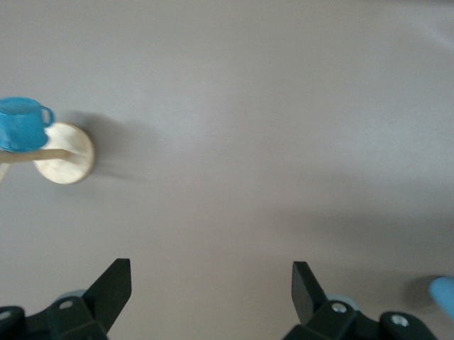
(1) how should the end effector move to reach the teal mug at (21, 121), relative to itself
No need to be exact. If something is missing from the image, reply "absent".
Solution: 12 in left, 5 in up and 11 in forward, gripper frame.
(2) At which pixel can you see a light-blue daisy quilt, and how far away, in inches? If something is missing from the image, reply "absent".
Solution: absent
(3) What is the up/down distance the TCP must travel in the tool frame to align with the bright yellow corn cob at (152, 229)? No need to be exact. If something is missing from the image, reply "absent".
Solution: absent
